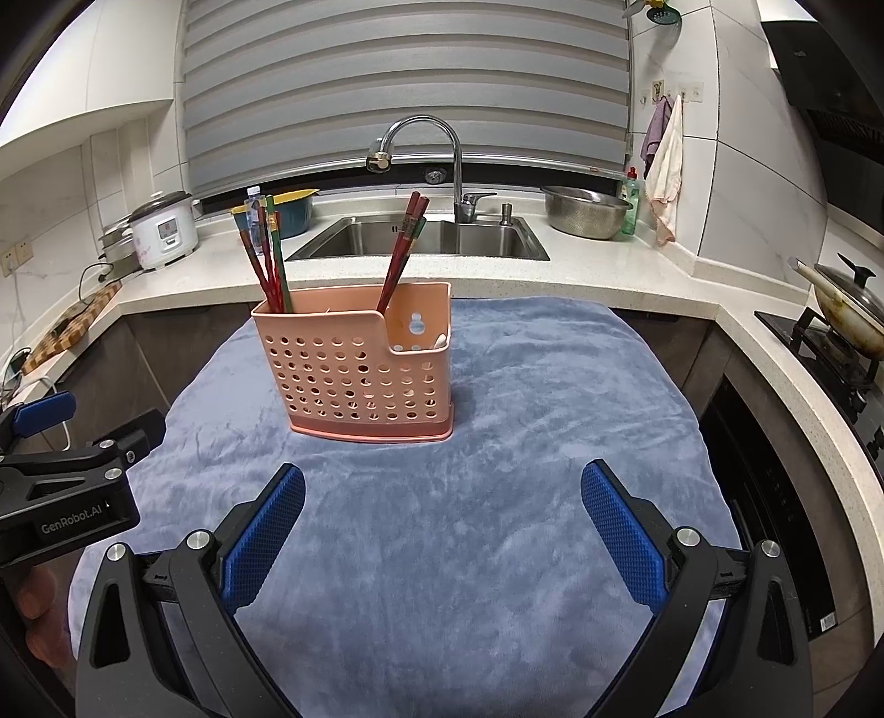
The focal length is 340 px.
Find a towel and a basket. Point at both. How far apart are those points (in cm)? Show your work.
Towel: at (664, 180), depth ≈ 62.6 cm
Basket: at (342, 382), depth ≈ 30.8 cm
Gap in the image plane ≈ 80.9 cm
Depth gap = 62.6 − 30.8 = 31.8 cm
Total distance = √(gap in the image plane² + depth gap²) = √(80.9² + 31.8²) = 86.9 cm
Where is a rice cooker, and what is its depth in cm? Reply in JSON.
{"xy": [170, 222], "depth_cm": 74.2}
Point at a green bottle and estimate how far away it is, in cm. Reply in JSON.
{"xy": [630, 188], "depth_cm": 83.9}
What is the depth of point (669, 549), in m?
0.062
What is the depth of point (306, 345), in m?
0.286
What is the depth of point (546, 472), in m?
0.303
